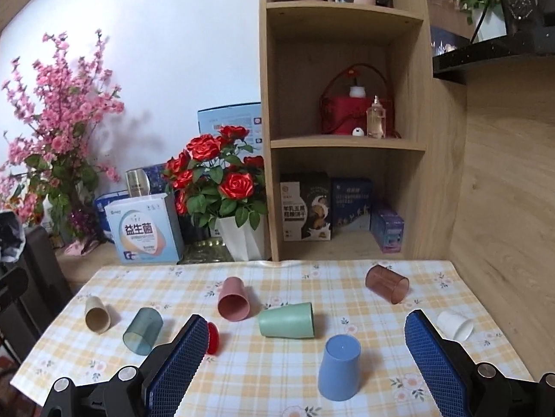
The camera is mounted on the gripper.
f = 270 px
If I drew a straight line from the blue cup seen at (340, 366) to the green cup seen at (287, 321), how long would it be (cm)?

16.5 cm

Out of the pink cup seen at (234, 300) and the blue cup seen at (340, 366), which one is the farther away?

the pink cup

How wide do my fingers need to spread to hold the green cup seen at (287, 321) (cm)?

6.5 cm

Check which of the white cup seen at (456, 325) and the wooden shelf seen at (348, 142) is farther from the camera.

the wooden shelf

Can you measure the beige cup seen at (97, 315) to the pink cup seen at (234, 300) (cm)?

37.6 cm

